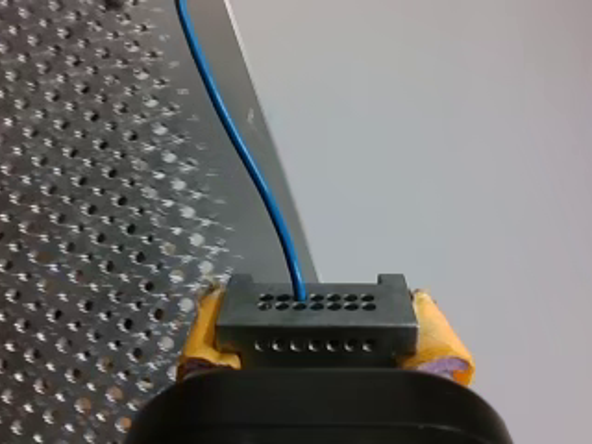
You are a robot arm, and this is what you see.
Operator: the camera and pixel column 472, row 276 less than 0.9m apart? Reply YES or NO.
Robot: YES
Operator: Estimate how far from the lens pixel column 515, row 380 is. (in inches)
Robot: 16.2in
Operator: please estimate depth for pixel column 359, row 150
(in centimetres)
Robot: 41.2cm
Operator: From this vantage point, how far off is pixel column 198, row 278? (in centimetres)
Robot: 37.7cm
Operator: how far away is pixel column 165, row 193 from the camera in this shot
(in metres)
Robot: 0.381m
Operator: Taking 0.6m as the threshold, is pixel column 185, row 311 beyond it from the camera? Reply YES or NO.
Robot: NO
